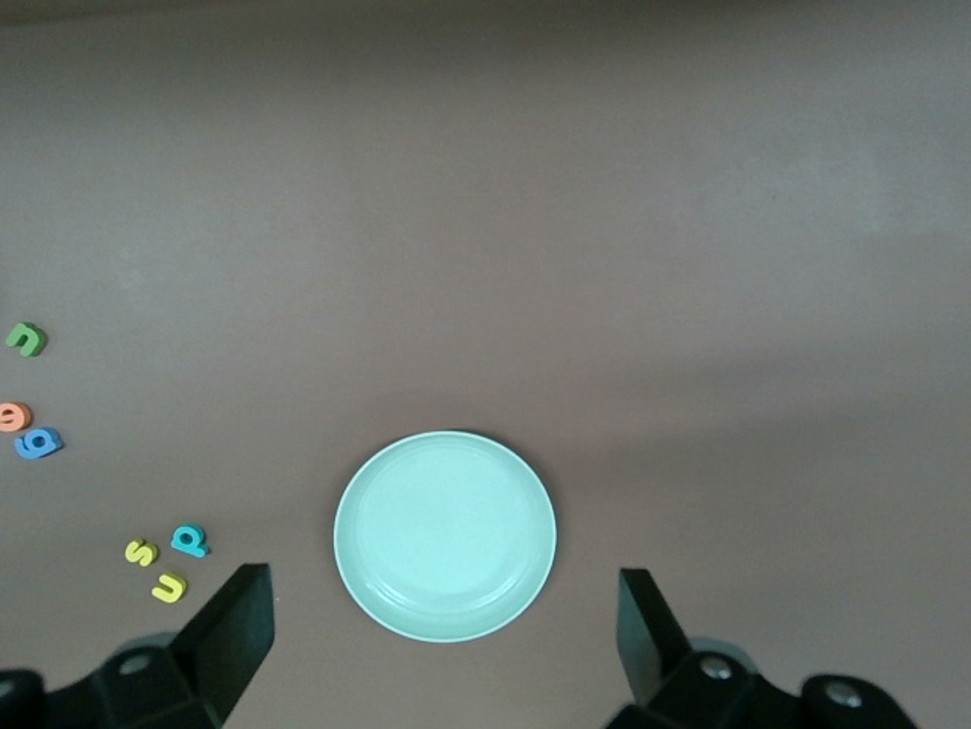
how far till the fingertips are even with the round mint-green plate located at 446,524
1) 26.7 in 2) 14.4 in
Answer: 2)
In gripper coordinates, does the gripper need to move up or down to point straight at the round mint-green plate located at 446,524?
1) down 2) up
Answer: 1)
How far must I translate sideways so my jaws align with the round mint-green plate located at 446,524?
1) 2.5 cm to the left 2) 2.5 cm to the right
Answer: 1)
